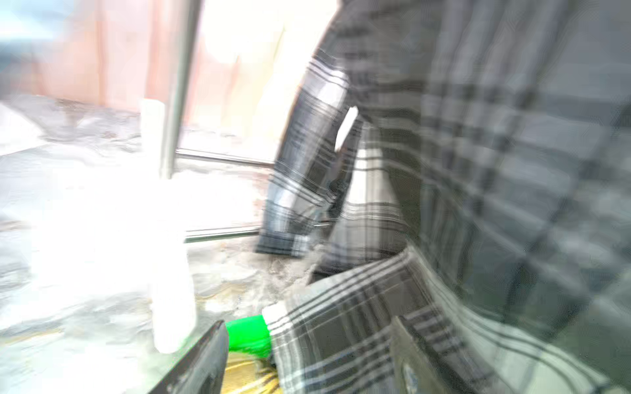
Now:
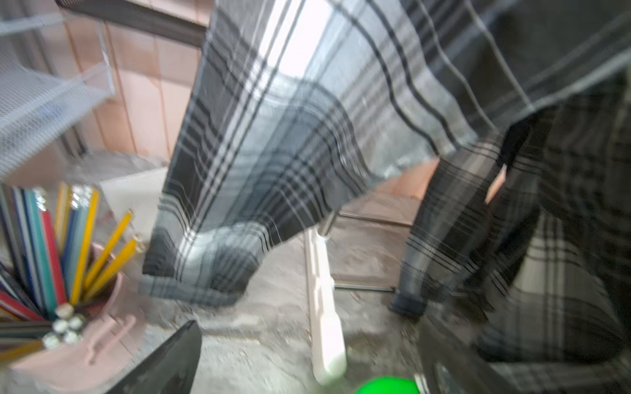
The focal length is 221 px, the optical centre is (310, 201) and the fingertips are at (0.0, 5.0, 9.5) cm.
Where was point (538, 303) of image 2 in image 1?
[362, 212]
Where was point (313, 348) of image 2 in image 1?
[155, 316]
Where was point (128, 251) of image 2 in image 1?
out of view
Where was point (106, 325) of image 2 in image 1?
out of view
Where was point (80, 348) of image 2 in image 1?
out of view
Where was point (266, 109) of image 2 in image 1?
out of view
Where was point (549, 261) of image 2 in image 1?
[369, 170]
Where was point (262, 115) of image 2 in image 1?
out of view
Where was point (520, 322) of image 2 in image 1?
[349, 233]
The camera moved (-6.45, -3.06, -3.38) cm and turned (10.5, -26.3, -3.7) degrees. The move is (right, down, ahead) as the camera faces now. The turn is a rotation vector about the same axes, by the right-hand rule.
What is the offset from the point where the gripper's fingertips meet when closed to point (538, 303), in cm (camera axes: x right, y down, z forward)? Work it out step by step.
Same point in image 1: (362, 212)
Lens distortion: small
With the camera's turn undone = (362, 212) rotated by (-10.5, 26.3, 3.7) degrees = (494, 271)
Parallax in x = 494 - 538 = -44 px
Pixels from centre = 494 - 310 = 184 px
Depth = (focal length * move right - pixels from centre * move ahead) / parallax = (221 * (-6.45) - 184 * (-3.38)) / (-44) = (-1425.45 - (-621.92)) / (-44) = -803.53 / (-44) = 18.3 cm
Right of the camera ≈ 19.1 cm
Down from the camera ≈ 8.0 cm
From the fingertips = (right, down, depth) - fingertips = (19.1, 8.0, 18.3) - (0.0, 5.0, 9.5) = (19.1, 3.0, 8.8) cm
Between the fingers? no
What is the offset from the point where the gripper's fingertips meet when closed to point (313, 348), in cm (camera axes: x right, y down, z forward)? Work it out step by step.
Same point in image 1: (155, 316)
Lens distortion: small
With the camera's turn undone = (155, 316) rotated by (-10.5, 26.3, 3.7) degrees = (261, 338)
Parallax in x = 261 - 313 = -52 px
Pixels from centre = 261 - 310 = -49 px
Depth = (focal length * move right - pixels from centre * move ahead) / parallax = (221 * (-6.45) - (-49) * (-3.38)) / (-52) = (-1425.45 - 165.62) / (-52) = -1591.07 / (-52) = 30.6 cm
Right of the camera ≈ 0.5 cm
Down from the camera ≈ 19.1 cm
From the fingertips = (right, down, depth) - fingertips = (0.5, 19.1, 30.6) - (0.0, 5.0, 9.5) = (0.5, 14.1, 21.1) cm
Between the fingers? no
